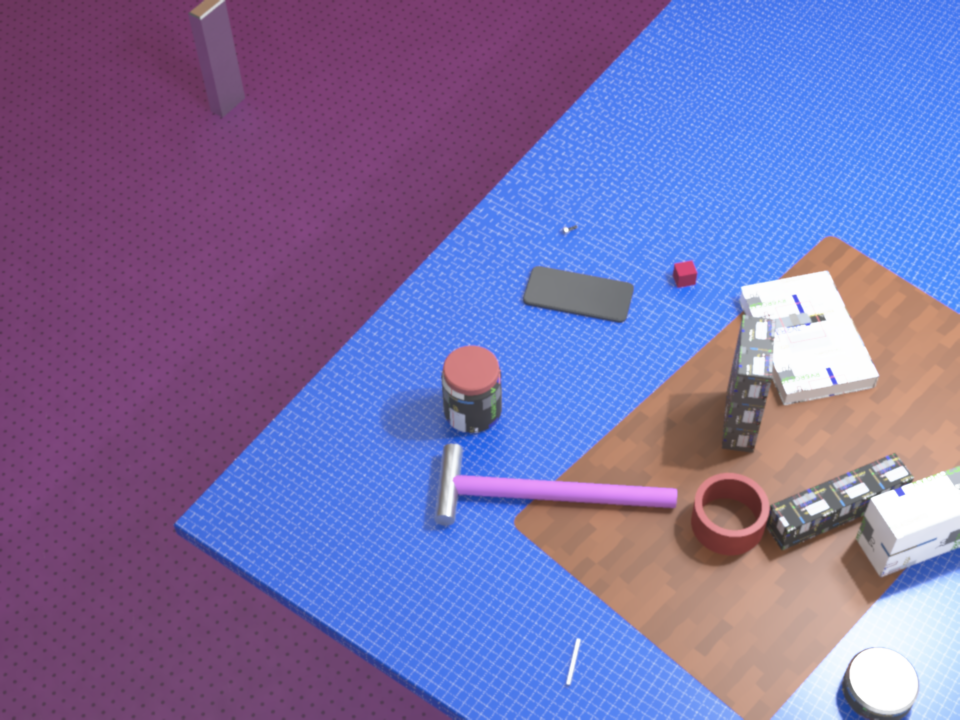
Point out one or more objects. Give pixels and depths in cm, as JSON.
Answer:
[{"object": "block", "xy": [684, 274], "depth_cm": 202.6}]

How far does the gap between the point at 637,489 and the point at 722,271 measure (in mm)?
421

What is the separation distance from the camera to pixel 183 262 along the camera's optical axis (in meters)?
3.320

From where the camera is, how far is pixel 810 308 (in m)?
1.981

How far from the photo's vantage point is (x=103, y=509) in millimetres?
2913

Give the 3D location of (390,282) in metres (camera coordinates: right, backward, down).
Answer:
(-0.210, -3.269, -0.182)

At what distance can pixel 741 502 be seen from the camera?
1824 mm

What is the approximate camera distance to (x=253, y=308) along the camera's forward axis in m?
3.230

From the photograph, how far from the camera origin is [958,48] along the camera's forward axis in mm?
2347

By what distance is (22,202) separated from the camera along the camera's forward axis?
11.314ft

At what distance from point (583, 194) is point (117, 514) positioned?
1.314 metres

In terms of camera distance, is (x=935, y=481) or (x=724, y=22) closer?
(x=935, y=481)

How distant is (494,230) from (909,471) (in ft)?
2.305

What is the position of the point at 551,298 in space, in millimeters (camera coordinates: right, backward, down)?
(104, -2028, -90)

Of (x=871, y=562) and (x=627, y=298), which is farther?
(x=627, y=298)

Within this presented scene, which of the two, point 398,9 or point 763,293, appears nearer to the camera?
point 763,293

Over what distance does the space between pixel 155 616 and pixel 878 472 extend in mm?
1554

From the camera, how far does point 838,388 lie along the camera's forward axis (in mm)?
1915
